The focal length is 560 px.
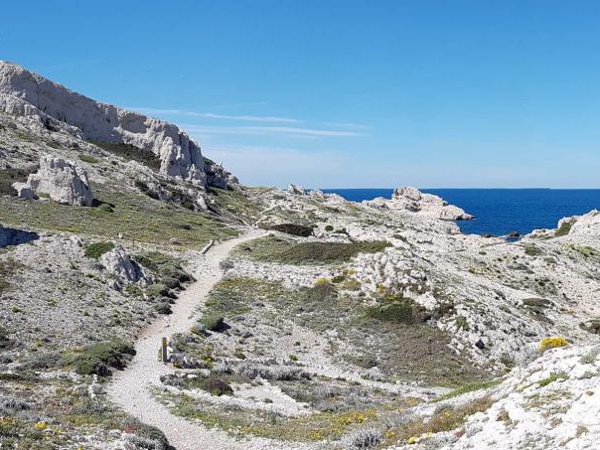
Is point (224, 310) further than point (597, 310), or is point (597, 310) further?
point (597, 310)

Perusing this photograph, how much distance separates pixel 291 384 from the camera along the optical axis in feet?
86.6

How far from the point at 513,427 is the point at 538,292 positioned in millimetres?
39510

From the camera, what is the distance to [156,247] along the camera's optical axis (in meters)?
54.4

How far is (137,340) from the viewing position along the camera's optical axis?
3175 cm

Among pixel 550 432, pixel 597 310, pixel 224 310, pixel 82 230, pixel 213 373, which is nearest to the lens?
pixel 550 432

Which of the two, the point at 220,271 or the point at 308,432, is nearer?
the point at 308,432

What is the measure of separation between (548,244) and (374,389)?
4195cm

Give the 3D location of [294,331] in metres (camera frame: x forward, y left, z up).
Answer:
(35.63, 0.24, -6.74)

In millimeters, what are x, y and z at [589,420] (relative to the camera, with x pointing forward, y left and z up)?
(10772, -5853, -3953)

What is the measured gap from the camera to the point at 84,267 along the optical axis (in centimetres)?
4049

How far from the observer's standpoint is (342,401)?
23790mm

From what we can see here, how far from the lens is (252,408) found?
2211cm

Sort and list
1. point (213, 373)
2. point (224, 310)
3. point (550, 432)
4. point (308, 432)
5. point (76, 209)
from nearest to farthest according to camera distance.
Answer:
1. point (550, 432)
2. point (308, 432)
3. point (213, 373)
4. point (224, 310)
5. point (76, 209)

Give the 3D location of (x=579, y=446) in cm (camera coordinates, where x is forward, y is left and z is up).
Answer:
(999, -524, -414)

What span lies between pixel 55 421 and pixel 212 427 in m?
4.91

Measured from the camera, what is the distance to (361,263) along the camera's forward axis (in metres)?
45.4

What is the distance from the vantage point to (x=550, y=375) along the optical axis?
574 inches

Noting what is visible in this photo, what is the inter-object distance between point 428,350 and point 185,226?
140ft

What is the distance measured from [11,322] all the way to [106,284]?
28.8 ft

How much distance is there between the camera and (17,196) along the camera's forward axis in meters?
66.4

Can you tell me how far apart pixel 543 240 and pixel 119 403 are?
55.4 meters

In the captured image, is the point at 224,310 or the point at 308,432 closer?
the point at 308,432
